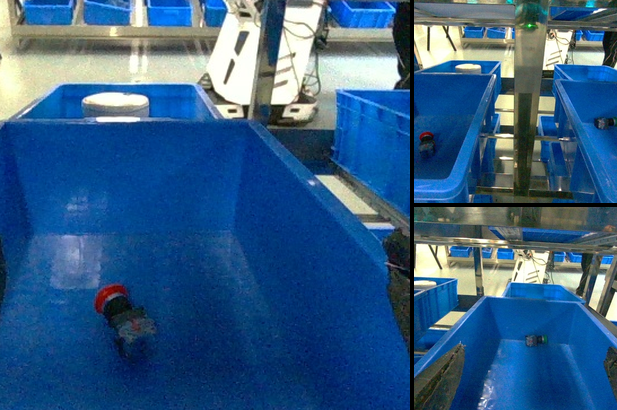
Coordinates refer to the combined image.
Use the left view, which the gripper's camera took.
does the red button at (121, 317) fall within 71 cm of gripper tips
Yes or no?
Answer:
Yes.
